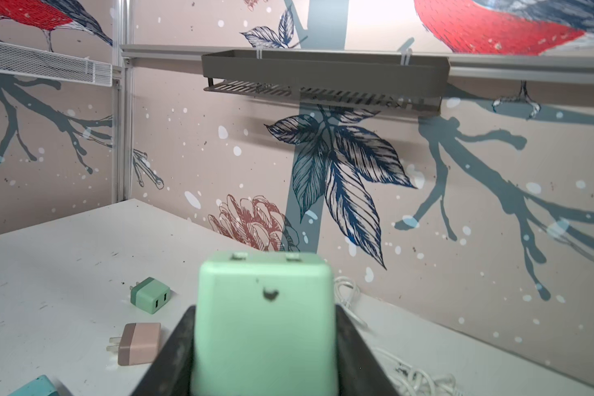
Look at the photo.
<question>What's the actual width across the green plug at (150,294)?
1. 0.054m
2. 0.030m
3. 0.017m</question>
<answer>1</answer>
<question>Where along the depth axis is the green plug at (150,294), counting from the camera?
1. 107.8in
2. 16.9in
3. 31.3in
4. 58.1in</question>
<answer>2</answer>
